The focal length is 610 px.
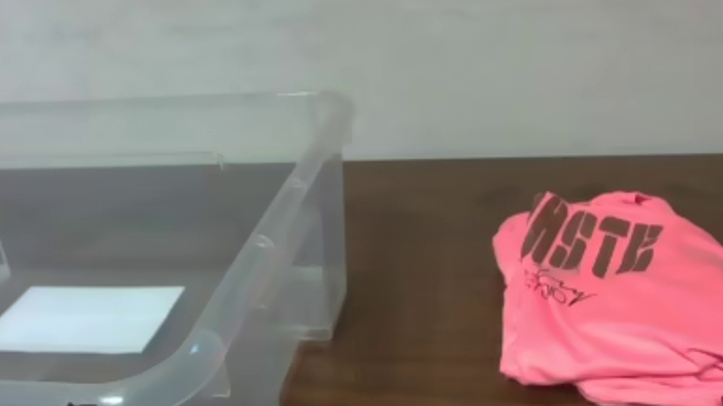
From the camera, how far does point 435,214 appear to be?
0.52 metres

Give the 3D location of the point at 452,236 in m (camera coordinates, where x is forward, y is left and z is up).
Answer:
(0.480, -0.073, -0.027)

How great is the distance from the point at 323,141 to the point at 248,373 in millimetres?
124

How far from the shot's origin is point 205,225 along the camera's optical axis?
17.32 inches

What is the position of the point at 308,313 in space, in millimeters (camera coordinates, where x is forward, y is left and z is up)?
(378, 32, -69)

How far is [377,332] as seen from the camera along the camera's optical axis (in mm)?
384

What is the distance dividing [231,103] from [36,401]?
0.825ft

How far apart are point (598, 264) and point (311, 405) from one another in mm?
198

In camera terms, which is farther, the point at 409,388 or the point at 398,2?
the point at 398,2

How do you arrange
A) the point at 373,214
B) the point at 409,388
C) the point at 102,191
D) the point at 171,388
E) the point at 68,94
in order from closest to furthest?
1. the point at 171,388
2. the point at 409,388
3. the point at 102,191
4. the point at 373,214
5. the point at 68,94

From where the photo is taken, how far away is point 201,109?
40.2cm

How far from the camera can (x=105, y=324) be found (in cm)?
40.8

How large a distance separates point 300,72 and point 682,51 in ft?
1.17

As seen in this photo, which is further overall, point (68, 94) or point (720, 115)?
point (68, 94)

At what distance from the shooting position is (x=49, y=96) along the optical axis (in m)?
0.68

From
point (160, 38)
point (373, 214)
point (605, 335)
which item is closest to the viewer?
point (605, 335)

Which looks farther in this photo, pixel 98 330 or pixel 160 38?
pixel 160 38

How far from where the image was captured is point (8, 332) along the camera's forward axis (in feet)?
1.35

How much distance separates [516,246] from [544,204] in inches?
2.11

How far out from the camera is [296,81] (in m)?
0.61

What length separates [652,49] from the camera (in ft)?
1.76

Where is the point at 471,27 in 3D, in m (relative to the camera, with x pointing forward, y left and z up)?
(0.560, -0.102, 0.161)

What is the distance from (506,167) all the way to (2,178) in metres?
0.42
